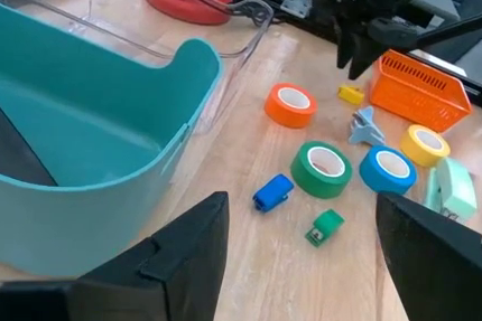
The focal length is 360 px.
<question>From the jaws, how far left or right is the small yellow block @ <350, 93>, in inches? Answer in JSON. Use signs: + is left.</question>
<answer>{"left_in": -4.3}</answer>
<question>Does reaching the green tape @ <321, 168> mean moving the hand left or right? Answer in JSON.</question>
<answer>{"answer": "right"}</answer>
<question>How far past the fingertips, in the pointing direction, is the green tape @ <321, 168>, in inches? Answer in JSON.</question>
<answer>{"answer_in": 9.7}</answer>
